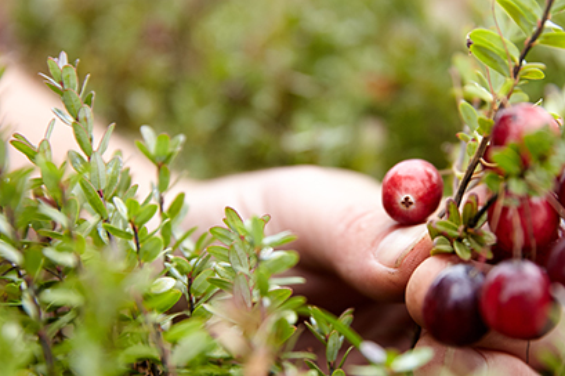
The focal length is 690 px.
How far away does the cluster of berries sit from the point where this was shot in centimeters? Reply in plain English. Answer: I'd estimate 14.6 centimetres.
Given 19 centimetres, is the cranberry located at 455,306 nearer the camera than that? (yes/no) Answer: yes
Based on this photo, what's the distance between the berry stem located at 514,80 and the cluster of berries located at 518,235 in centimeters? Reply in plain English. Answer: Around 3.6 centimetres.
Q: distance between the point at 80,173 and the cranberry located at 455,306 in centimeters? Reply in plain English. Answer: It comes to 8.9 centimetres.
